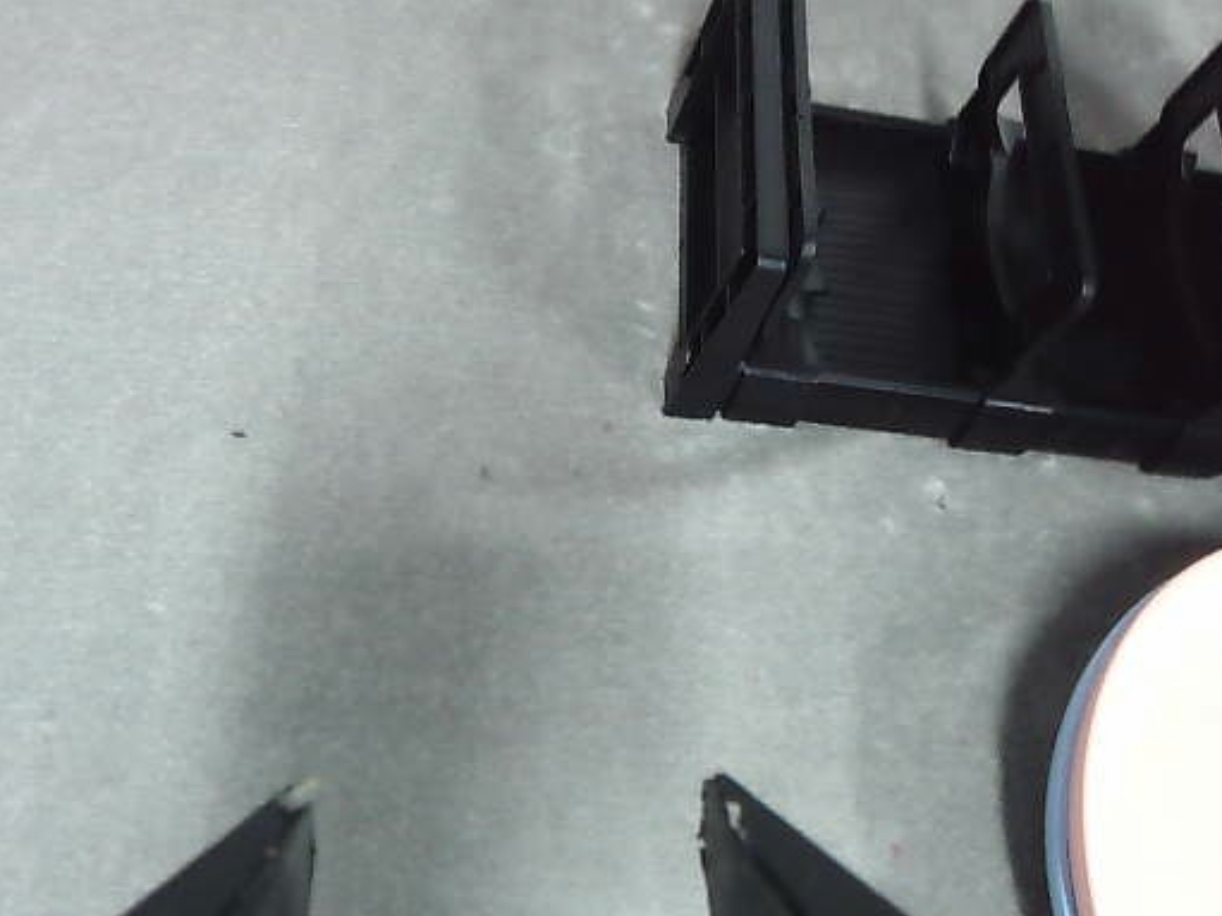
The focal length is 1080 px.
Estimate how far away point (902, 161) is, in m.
0.376
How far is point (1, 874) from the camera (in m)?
0.267
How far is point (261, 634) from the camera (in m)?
0.297
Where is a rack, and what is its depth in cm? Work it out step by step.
Location: (852, 218)
Opposite edges: (950, 443), (980, 66)
Size in the image = sqrt((980 - 950)^2 + (443 - 66)^2) = 378 px
Actual size: about 12.3 cm
Depth = focal length * actual size / size in the image = 1080 * 12.3 / 378 = 35.1 cm
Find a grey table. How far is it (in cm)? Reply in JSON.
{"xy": [89, 338], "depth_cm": 32.0}
